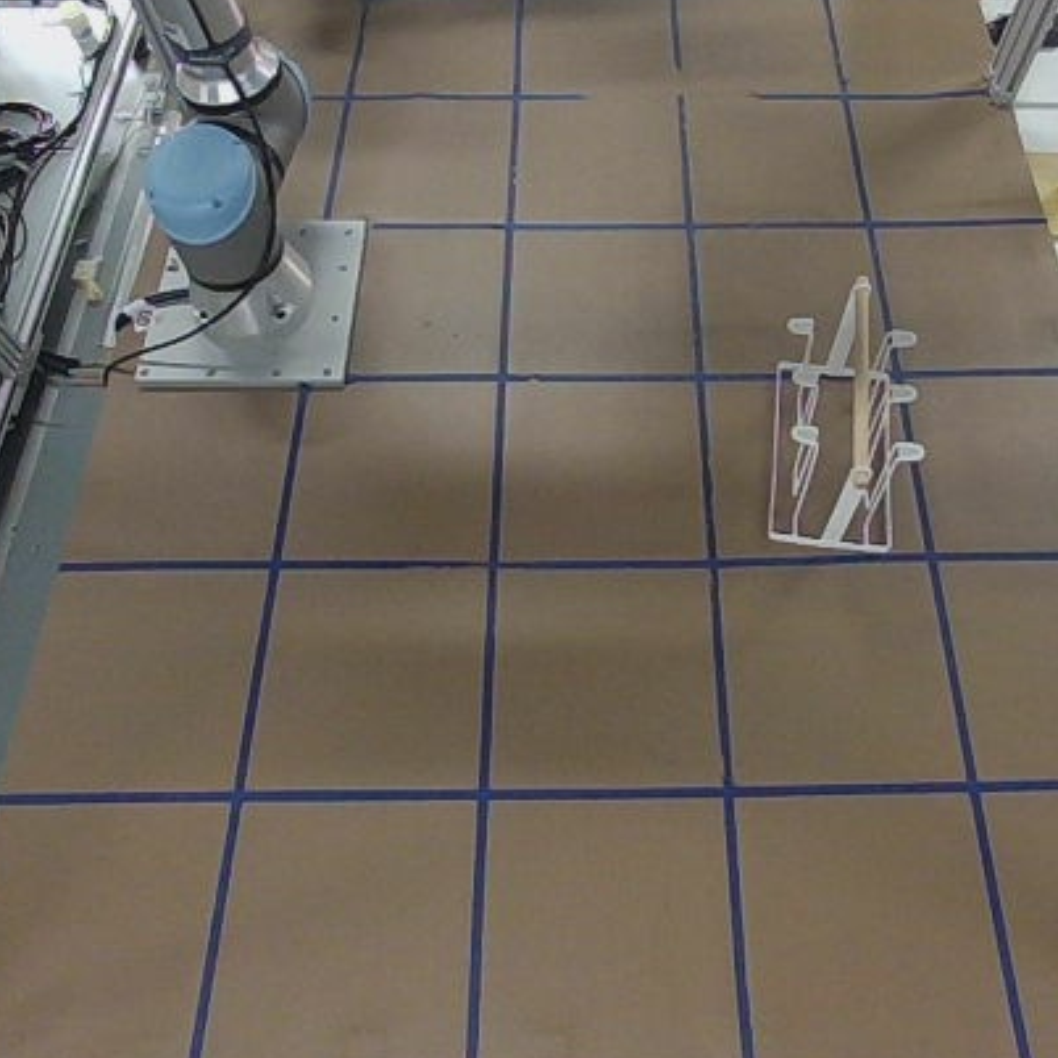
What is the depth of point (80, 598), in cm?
104.6
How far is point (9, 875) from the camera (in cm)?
91.0
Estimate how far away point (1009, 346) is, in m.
1.20
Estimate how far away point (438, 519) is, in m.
1.09
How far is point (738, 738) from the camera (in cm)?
97.1
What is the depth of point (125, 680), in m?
1.00
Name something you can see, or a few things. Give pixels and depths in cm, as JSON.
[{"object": "white wire cup rack", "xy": [832, 430], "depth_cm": 113.8}]
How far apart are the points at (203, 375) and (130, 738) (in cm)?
42.5
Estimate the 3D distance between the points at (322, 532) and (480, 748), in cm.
30.0
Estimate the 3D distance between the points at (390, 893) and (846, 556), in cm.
57.1
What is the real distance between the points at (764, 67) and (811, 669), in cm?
90.3
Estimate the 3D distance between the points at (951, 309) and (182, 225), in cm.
90.9
